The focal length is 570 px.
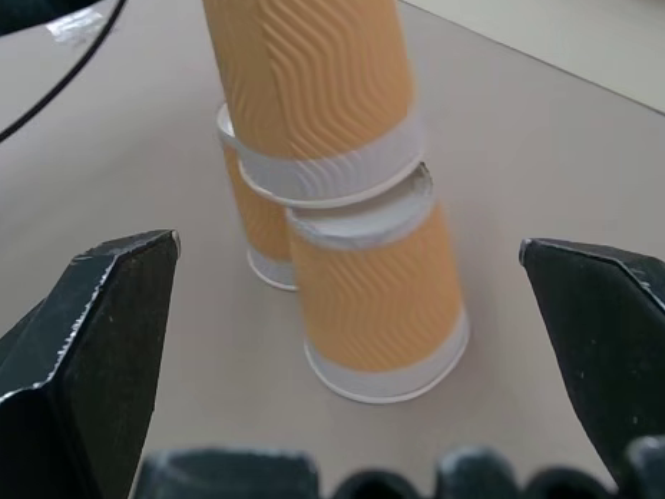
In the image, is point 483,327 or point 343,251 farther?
point 483,327

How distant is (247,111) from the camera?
0.168 metres

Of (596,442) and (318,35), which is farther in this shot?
(318,35)

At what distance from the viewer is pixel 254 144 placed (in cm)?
17.6

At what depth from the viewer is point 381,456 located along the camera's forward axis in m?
0.215

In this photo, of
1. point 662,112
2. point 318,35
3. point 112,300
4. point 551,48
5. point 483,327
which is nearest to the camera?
point 112,300

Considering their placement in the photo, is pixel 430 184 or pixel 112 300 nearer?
pixel 112 300

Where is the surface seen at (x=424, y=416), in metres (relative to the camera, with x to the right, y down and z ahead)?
(0.035, 0.064, 0.223)

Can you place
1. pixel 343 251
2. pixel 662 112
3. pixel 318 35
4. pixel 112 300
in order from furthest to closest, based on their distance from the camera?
1. pixel 662 112
2. pixel 343 251
3. pixel 318 35
4. pixel 112 300

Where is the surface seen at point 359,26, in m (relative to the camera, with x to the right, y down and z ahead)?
(0.007, -0.061, 0.151)

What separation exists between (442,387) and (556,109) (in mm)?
205

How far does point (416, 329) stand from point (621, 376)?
13.0 cm

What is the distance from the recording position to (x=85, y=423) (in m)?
0.063

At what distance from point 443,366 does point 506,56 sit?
0.266 m

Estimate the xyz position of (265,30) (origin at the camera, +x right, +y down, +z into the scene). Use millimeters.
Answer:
(-18, -58, 147)

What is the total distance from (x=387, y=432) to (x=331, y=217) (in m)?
0.090

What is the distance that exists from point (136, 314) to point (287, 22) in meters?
0.097

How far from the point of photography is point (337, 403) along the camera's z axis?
234 mm

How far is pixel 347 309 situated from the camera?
0.199 m

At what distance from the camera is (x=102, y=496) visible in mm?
67

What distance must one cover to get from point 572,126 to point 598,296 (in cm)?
28.1

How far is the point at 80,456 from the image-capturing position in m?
0.062

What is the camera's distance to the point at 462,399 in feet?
0.740
